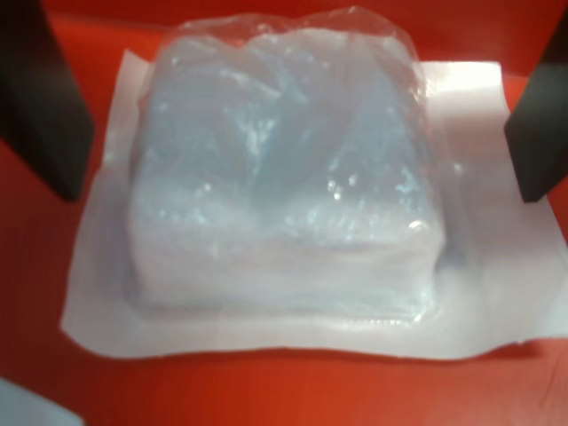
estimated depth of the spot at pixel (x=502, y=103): 11.8 centimetres
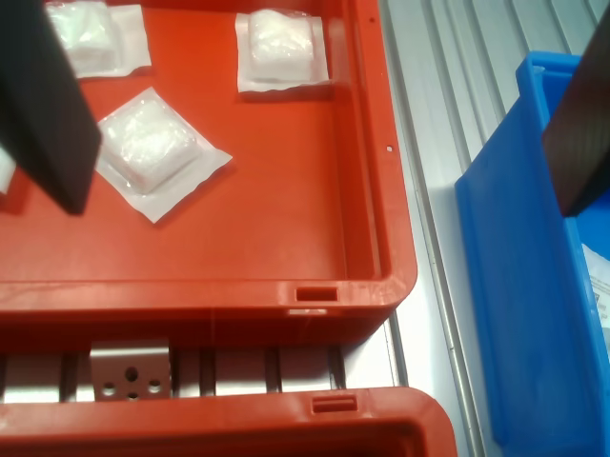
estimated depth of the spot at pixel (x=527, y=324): 32.9 centimetres
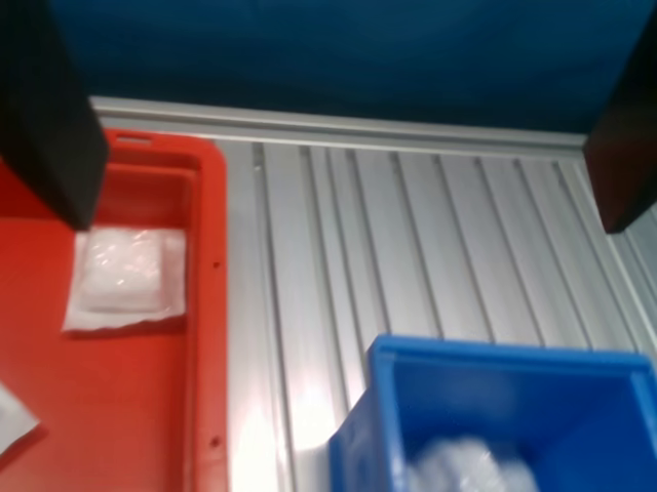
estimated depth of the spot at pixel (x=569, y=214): 55.8 centimetres
